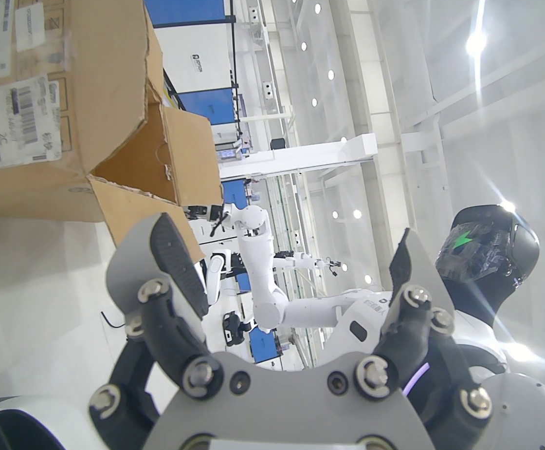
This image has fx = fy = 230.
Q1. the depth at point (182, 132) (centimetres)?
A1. about 54.7 centimetres

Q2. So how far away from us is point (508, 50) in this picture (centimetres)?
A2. about 254.2 centimetres

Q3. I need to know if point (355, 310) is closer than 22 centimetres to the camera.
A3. no

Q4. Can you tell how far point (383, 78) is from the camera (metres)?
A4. about 4.666 metres

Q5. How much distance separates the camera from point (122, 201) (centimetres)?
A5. about 25.8 centimetres

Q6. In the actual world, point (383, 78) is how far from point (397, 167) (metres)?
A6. about 1.953 metres

